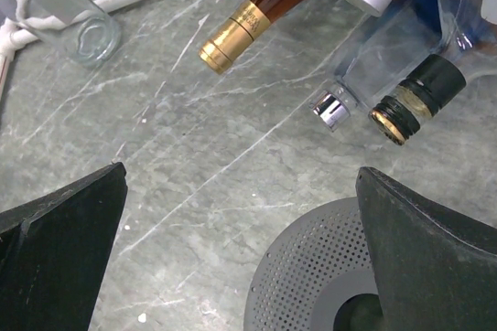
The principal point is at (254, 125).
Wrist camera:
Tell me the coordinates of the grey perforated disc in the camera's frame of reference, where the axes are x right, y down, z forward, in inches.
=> (1.9, 4.7, 12.4)
